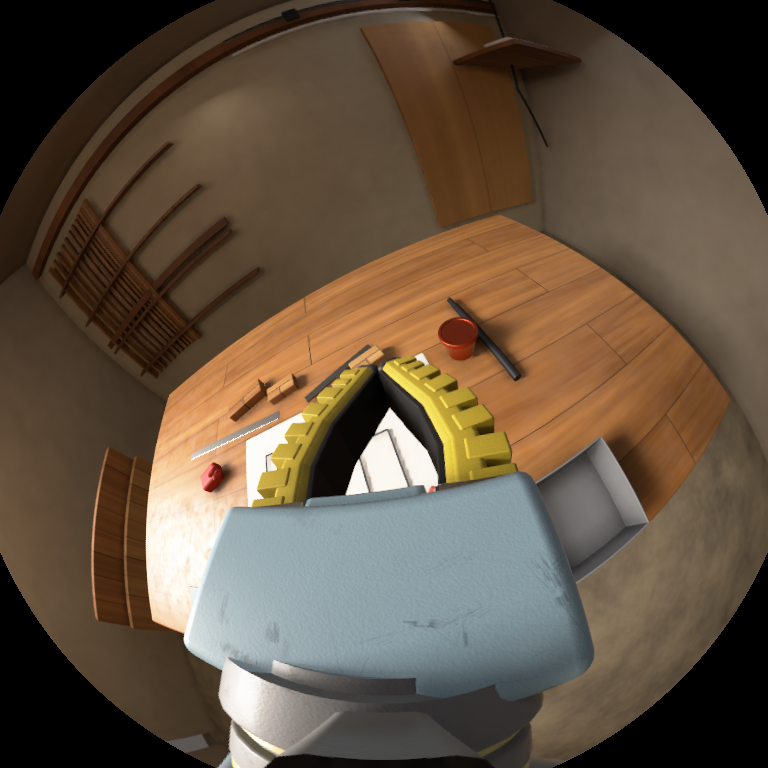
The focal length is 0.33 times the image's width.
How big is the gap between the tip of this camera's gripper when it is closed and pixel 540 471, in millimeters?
293

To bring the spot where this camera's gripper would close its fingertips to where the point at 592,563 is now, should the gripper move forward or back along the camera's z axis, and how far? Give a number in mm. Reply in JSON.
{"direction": "forward", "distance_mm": 30}

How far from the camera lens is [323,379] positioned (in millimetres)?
538

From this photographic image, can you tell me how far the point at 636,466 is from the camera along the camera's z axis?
226mm

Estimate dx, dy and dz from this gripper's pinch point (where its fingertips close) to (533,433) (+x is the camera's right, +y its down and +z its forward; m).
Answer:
(0.222, 0.073, 0.186)

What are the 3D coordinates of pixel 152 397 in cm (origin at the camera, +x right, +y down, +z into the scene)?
(-234.0, 13.6, 179.4)

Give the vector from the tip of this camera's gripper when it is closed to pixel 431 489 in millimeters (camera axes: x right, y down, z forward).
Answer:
(65, 144, 182)

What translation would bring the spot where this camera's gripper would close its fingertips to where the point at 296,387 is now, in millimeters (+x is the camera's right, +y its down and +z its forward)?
(-196, 7, 401)

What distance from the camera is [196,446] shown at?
58.3cm

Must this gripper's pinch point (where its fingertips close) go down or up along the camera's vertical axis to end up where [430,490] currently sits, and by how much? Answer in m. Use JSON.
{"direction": "down", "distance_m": 0.145}

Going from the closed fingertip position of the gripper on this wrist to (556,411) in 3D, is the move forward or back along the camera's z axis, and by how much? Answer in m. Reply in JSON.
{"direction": "forward", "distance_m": 0.188}

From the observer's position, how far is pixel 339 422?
10.2 cm

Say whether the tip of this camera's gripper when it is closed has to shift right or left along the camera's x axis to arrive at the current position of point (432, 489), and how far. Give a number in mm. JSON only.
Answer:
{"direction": "right", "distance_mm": 66}

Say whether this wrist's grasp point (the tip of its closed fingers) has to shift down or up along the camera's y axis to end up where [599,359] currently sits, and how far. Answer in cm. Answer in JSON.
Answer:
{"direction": "up", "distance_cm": 4.5}

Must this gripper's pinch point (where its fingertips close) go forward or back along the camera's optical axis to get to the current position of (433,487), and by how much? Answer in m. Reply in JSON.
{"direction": "forward", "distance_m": 0.183}

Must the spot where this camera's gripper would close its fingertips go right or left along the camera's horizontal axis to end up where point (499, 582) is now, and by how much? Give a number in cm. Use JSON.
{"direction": "right", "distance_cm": 1.8}

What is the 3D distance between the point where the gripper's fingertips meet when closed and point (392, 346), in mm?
389
